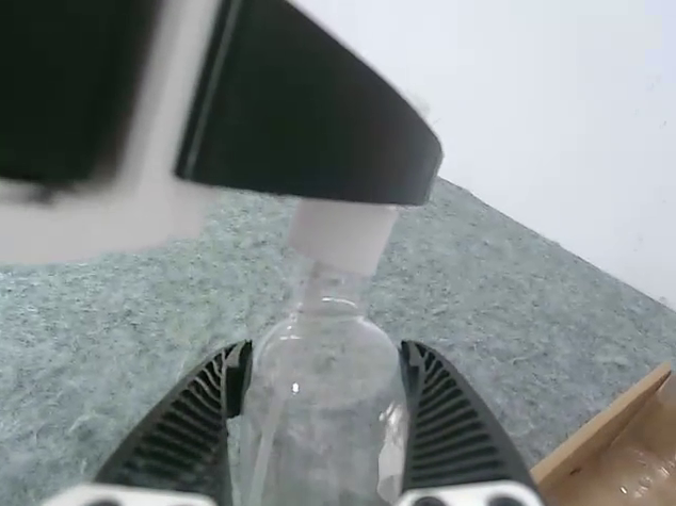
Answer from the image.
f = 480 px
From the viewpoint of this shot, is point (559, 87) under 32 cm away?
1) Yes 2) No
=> 2
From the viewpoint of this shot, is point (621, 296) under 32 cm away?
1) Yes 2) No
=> 2
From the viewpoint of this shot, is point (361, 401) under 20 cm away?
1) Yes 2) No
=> 1
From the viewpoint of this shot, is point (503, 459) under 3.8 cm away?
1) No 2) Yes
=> 1
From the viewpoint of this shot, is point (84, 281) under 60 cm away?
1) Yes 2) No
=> 1
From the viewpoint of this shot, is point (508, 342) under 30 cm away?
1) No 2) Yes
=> 1
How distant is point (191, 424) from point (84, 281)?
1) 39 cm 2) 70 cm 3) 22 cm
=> 3
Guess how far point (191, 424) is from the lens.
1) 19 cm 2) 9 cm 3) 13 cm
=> 2
